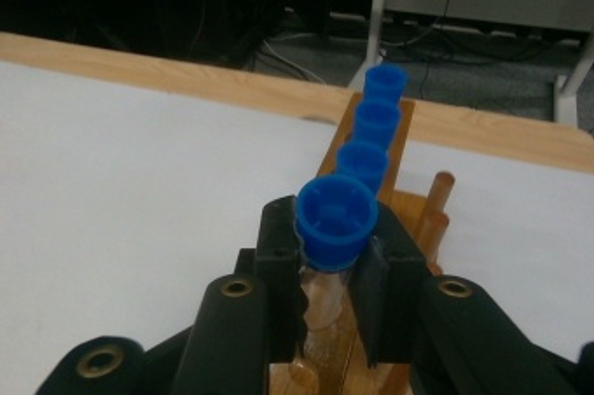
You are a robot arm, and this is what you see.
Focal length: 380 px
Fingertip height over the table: 11 cm
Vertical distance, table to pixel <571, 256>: 0 cm
